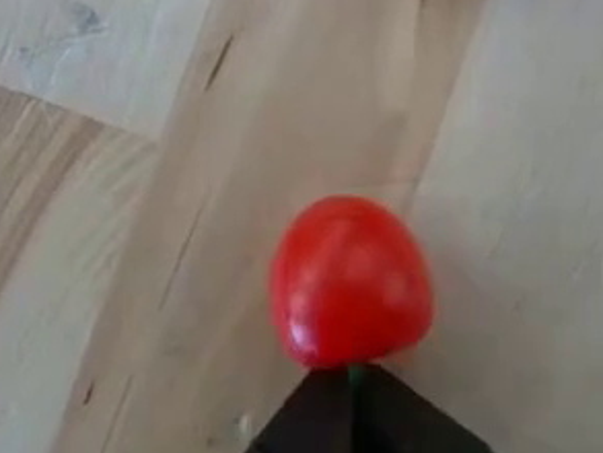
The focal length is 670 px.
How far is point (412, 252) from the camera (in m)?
0.102
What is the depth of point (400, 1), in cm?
10.9
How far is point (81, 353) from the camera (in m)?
0.113
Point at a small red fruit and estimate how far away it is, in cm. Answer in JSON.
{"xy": [348, 279], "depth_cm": 9.8}
